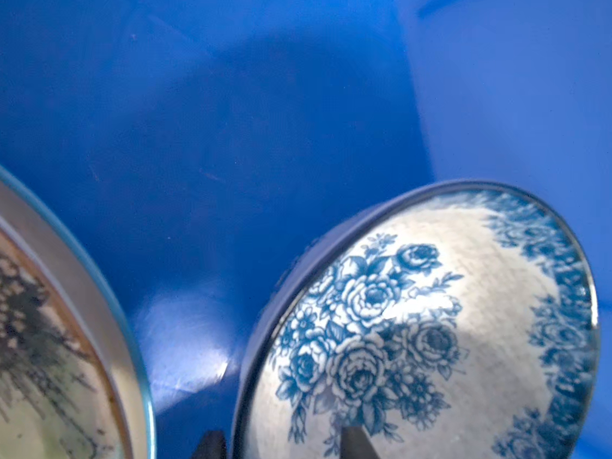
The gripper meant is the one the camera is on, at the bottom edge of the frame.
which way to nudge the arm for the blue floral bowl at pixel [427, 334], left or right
Right, as far as I can tell.
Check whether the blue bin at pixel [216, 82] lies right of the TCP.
Nope
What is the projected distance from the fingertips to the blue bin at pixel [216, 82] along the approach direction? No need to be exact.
Still 7 centimetres.
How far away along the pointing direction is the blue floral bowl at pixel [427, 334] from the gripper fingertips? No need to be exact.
5 centimetres more.
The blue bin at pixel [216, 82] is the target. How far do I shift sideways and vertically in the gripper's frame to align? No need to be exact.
Go 2 centimetres to the left and 8 centimetres up.
